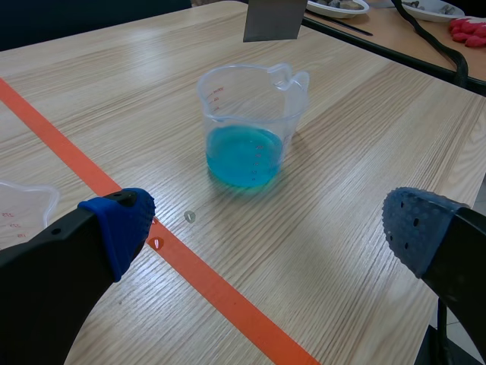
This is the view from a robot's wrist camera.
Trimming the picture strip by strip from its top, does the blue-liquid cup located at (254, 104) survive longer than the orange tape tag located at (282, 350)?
no

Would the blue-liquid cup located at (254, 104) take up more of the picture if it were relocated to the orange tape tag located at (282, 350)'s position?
yes

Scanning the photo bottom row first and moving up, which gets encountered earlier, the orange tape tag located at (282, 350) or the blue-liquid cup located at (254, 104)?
the orange tape tag

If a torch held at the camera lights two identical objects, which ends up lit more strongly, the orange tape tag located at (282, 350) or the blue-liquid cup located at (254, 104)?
the orange tape tag

